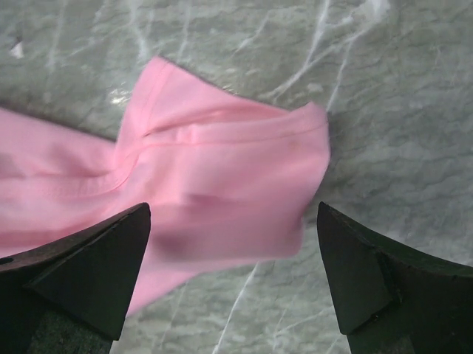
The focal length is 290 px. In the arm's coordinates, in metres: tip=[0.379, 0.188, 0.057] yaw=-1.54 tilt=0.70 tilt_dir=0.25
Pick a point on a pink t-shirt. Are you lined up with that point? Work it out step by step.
Pink t-shirt: pixel (221, 162)
Where the gripper would land if lowered straight down: (239, 200)
Error right in the image ≈ -0.011 m
Error up in the image ≈ 0.022 m
Image right, in the arm's axes = (cos(yaw), sin(yaw)) = (cos(-1.54), sin(-1.54)) = (0.031, -1.000)
Image up, in the arm's axes = (-sin(yaw), cos(yaw)) = (1.000, 0.031)
Move = error right * image right + error up * image up = -0.011 * (0.031, -1.000) + 0.022 * (1.000, 0.031) = (0.022, 0.012) m
Target = tip + move = (0.379, 0.188) + (0.022, 0.012) = (0.401, 0.200) m
Distance to move = sqrt(0.022^2 + 0.012^2) = 0.025 m
Lined up (within 0.02 m)? 0.025 >= 0.02, so no
